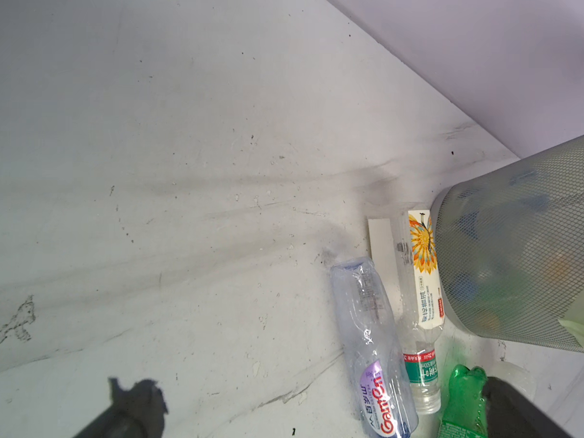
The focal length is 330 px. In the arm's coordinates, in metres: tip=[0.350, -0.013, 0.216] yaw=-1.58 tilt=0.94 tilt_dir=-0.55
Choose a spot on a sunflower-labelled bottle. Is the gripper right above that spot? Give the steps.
Sunflower-labelled bottle: pixel (413, 260)
Where the gripper would land: (181, 351)
Error right in the picture ≈ 0.201 m
Error up in the picture ≈ 0.075 m
Picture right, in the arm's axes = (cos(yaw), sin(yaw)) = (cos(-1.58), sin(-1.58)) = (-0.009, -1.000)
Picture up, in the arm's axes = (-sin(yaw), cos(yaw)) = (1.000, -0.009)
Move = error right × picture right + error up × picture up = 0.201 × (-0.009, -1.000) + 0.075 × (1.000, -0.009) = (0.073, -0.202) m
Goal = tip + move = (0.350, -0.013) + (0.073, -0.202) = (0.423, -0.215) m
Distance to move = √(0.073² + (-0.202)²) = 0.215 m
Lined up (within 0.02 m)? 0.215 ≥ 0.02, so no
